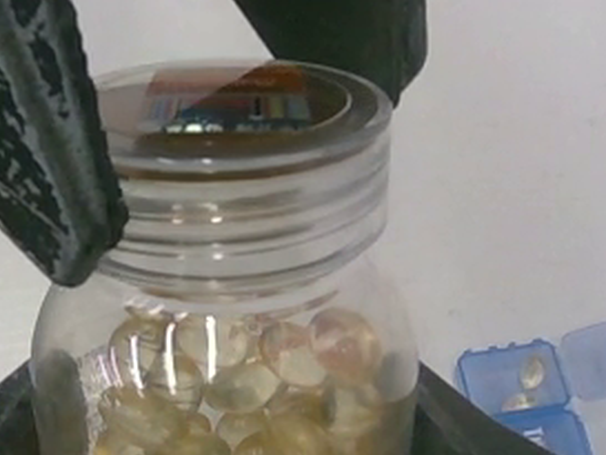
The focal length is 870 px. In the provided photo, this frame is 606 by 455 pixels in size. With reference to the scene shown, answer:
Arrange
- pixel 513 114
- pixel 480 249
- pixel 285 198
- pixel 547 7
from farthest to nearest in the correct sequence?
pixel 547 7, pixel 513 114, pixel 480 249, pixel 285 198

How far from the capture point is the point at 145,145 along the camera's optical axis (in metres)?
0.088

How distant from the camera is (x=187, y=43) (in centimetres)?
44.8

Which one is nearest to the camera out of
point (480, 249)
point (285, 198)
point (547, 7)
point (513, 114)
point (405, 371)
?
point (285, 198)

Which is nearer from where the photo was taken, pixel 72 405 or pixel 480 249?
pixel 72 405

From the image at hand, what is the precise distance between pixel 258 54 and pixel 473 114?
11.1 centimetres

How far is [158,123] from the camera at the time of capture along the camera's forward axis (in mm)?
93

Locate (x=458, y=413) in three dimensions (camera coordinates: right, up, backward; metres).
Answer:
(0.020, -0.024, -0.111)

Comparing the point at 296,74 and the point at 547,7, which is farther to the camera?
the point at 547,7

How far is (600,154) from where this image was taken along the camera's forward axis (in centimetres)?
41.1

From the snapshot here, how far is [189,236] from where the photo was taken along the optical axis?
0.287ft

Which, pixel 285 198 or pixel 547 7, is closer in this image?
pixel 285 198

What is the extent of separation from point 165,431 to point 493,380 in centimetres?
26.3

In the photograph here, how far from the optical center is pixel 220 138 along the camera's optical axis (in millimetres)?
90

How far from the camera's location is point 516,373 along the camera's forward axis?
0.339 metres

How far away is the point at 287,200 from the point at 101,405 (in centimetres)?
3.2

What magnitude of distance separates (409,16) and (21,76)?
0.052 m

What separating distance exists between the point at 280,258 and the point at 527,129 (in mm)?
349

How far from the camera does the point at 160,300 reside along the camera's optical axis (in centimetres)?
9.3

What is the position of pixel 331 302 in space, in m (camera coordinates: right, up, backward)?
(0.003, -0.008, -0.097)

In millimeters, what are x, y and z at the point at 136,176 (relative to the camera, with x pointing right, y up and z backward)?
(-17, 5, -85)

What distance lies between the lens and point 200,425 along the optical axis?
9.4cm

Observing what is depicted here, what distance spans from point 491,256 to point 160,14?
0.215 m
